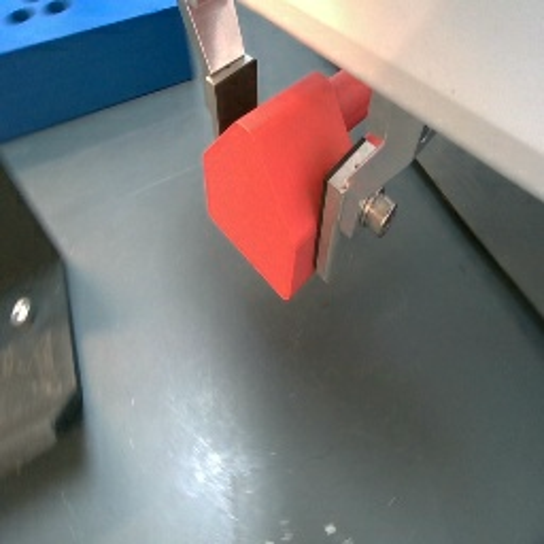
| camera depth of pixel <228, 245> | 0.222 m |
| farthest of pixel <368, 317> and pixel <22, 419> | pixel <368, 317> |
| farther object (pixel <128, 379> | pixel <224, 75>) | pixel <128, 379> |
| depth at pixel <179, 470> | 0.163 m |
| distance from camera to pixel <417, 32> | 0.065 m |
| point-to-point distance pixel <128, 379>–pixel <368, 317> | 0.140 m |
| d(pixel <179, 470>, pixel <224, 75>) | 0.139 m |
